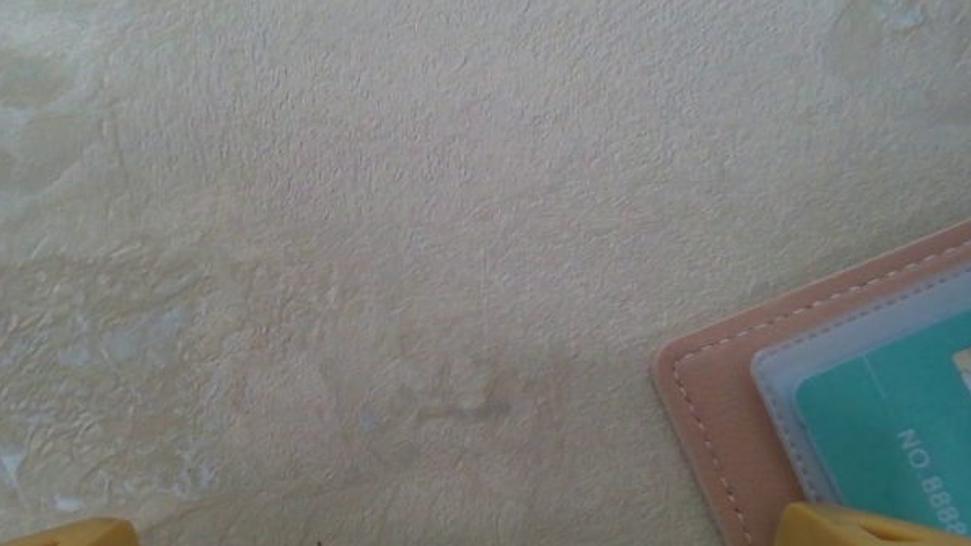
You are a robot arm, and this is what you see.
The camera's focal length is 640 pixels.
- Is the left half of the image free of the teal credit card at x=887, y=416?
- Yes.
- If the camera panned left, would the card holder at x=702, y=372's distance from the centre of the view grow?
- Yes.
